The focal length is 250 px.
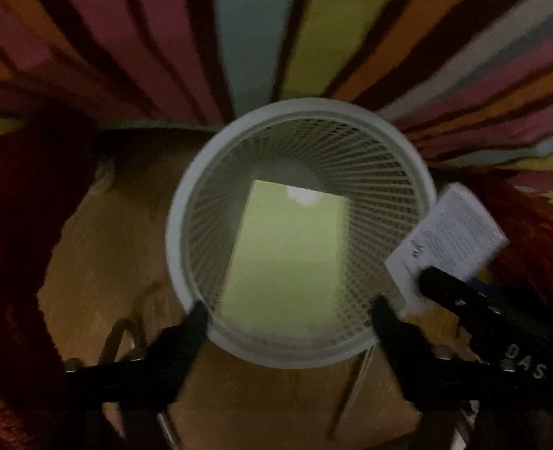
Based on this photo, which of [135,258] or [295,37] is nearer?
[295,37]

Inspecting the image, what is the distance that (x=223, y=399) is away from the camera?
476mm

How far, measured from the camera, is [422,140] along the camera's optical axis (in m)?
0.227

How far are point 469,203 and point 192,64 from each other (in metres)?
0.176

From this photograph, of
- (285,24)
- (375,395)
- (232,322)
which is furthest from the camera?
(375,395)

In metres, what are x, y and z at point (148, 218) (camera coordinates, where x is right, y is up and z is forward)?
(-0.221, 0.013, 0.399)

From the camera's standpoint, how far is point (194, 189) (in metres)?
0.184

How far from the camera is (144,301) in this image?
0.417 metres

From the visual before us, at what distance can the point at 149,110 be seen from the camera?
20.0 centimetres

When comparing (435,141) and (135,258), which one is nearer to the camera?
(435,141)

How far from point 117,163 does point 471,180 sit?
0.582 metres

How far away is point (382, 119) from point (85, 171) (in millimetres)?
313

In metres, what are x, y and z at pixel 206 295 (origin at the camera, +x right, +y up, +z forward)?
(-0.065, -0.064, 0.220)

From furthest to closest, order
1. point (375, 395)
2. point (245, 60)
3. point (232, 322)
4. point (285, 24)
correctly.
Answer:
point (375, 395) → point (232, 322) → point (245, 60) → point (285, 24)

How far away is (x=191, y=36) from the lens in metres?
0.095

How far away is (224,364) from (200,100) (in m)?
0.482

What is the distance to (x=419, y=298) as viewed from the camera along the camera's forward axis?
0.126 metres

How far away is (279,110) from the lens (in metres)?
0.175

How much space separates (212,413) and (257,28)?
685 millimetres

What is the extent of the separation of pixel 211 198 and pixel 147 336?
36.4 cm

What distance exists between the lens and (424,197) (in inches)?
8.40

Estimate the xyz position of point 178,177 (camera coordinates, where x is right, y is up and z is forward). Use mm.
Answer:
(-163, 80, 398)

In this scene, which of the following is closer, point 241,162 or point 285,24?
point 285,24
